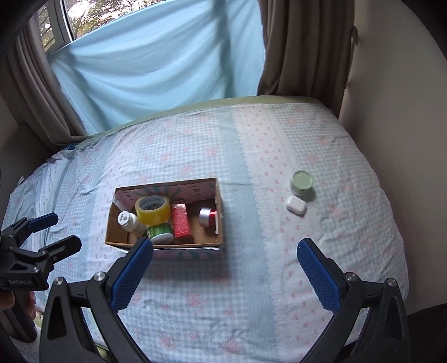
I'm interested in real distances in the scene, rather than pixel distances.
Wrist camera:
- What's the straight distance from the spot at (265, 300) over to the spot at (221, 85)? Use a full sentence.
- The straight-line distance between the spot at (265, 300) and the spot at (221, 85) is 1.068 m.
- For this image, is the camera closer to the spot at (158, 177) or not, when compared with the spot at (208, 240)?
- No.
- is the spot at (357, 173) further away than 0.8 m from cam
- No.
